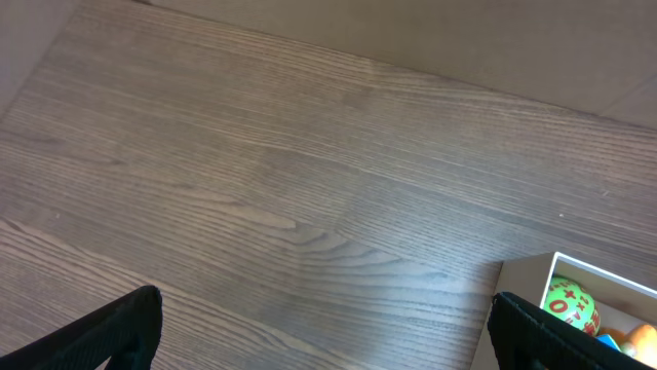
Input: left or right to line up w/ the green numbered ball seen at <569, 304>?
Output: Right
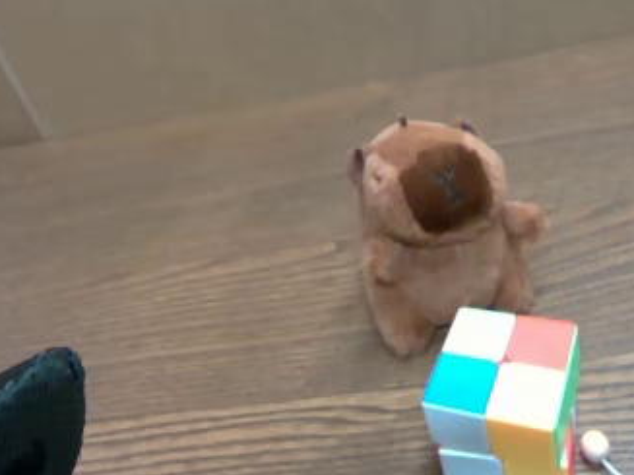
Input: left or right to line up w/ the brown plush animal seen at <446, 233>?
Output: Right
